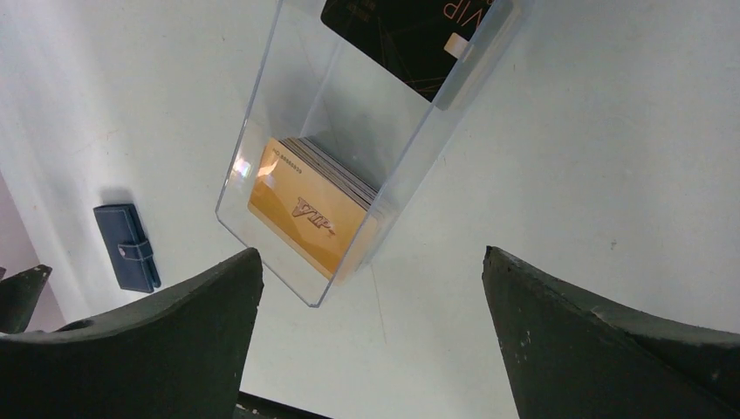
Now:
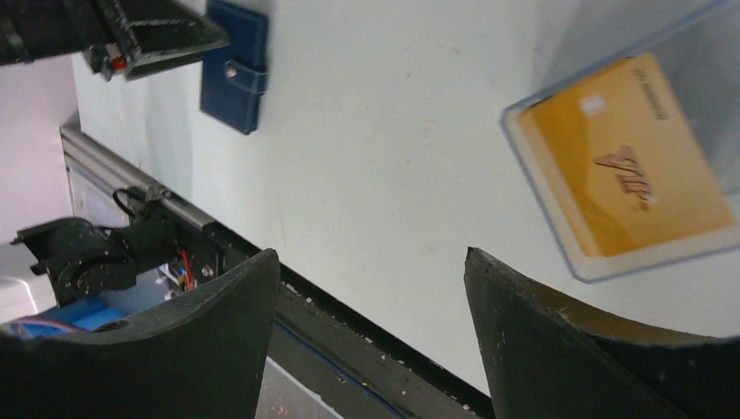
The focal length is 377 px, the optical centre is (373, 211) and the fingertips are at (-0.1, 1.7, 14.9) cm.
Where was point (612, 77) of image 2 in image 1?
[266, 159]
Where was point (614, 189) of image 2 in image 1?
[313, 228]
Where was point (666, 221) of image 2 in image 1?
[346, 235]
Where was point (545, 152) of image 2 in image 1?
[270, 222]
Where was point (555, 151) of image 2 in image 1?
[273, 219]
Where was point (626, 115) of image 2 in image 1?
[286, 178]
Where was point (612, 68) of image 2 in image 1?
[263, 154]
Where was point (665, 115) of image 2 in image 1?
[300, 169]
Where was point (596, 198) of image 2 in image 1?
[309, 239]
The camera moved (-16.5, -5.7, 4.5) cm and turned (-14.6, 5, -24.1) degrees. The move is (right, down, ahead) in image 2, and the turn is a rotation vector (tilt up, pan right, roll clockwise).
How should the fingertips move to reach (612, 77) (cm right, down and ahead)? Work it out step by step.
Same point in image 1: (266, 159)
Lens distortion: small
Corrected for the turn = (266, 159) rotated by (14.6, -5, 24.1) degrees = (275, 2)
Parallax in x = 275 − 612 = -337 px
Pixels from centre = 275 − 373 = -98 px
Depth = (focal length × move right − pixels from centre × move ahead) / parallax = (377 × (-16.5) − (-98) × 4.5) / (-337) = (-6220.5 − (-441)) / (-337) = -5779.5 / (-337) = 17.1 cm
Right of the camera ≈ 11.0 cm
Down from the camera ≈ -6.2 cm
Offset = (right, down, depth) − fingertips = (11.0, -6.2, 17.1) − (-0.1, 1.7, 14.9) = (11.1, -7.9, 2.2) cm
If I closed now, would that point be between the fingertips? no
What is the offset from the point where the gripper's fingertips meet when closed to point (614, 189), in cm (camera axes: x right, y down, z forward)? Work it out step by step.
Same point in image 1: (313, 228)
Lens distortion: small
Corrected for the turn = (313, 228) rotated by (14.6, -5, 24.1) degrees = (296, 98)
Parallax in x = 296 − 614 = -318 px
Pixels from centre = 296 − 373 = -77 px
Depth = (focal length × move right − pixels from centre × move ahead) / parallax = (377 × (-16.5) − (-77) × 4.5) / (-318) = (-6220.5 − (-346.5)) / (-318) = -5874 / (-318) = 18.5 cm
Right of the camera ≈ 12.0 cm
Down from the camera ≈ -1.1 cm
Offset = (right, down, depth) − fingertips = (12.0, -1.1, 18.5) − (-0.1, 1.7, 14.9) = (12.1, -2.8, 3.6) cm
If I closed now, would that point be between the fingertips? no
